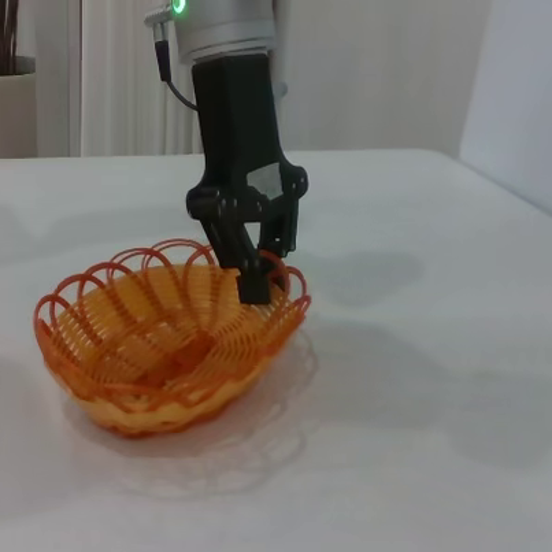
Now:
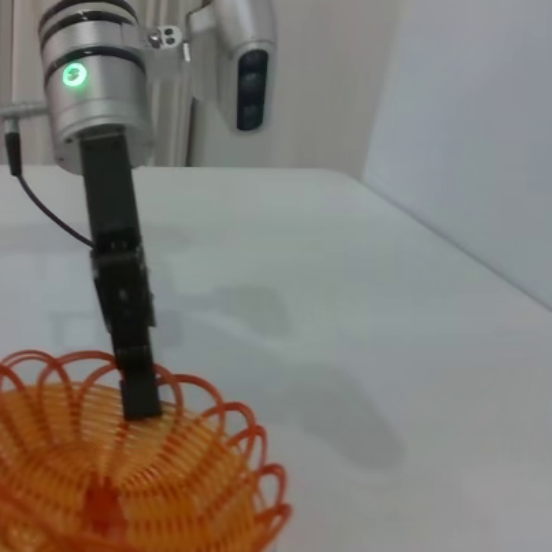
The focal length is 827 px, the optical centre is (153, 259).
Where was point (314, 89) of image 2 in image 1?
[398, 67]
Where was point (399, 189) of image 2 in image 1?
[498, 167]
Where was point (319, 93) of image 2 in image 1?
[404, 71]
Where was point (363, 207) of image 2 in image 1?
[460, 187]
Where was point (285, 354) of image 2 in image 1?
[390, 344]
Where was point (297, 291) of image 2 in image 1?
[397, 277]
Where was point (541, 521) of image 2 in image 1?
out of view
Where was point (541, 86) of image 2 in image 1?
out of view
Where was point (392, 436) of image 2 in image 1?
[518, 432]
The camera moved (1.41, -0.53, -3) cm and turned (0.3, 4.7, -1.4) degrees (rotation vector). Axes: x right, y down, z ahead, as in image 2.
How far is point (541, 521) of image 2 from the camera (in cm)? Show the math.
Match in image 1: out of view, so can't triangulate
Estimated depth ≈ 41.8 cm
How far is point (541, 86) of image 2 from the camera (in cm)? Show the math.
Match in image 1: out of view, so can't triangulate
Estimated depth ≈ 67.4 cm
